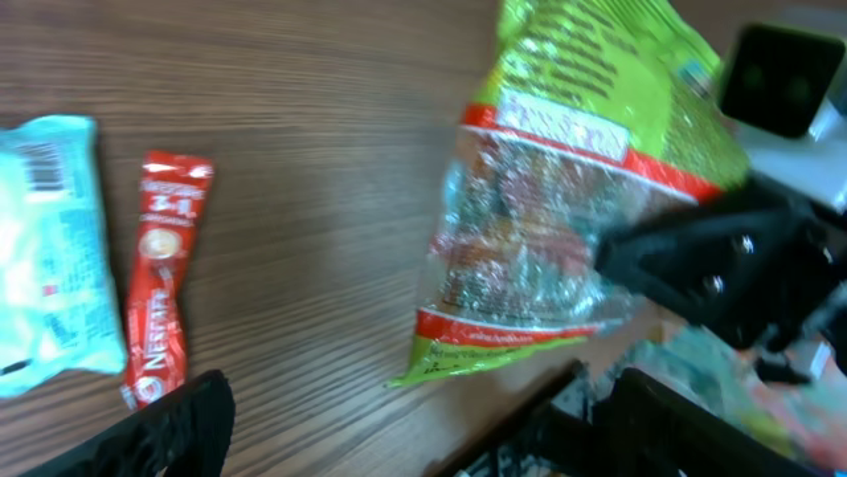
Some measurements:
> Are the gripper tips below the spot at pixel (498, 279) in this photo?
Yes.
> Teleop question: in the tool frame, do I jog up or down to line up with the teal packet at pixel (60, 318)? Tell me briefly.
You'd move down.
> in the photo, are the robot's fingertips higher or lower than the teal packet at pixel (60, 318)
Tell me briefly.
The robot's fingertips are lower in the photo.
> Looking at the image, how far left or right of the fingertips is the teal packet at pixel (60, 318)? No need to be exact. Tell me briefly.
Roughly 17 cm to the left.
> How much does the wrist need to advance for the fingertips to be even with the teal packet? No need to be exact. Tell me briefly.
About 10 cm, forward only.
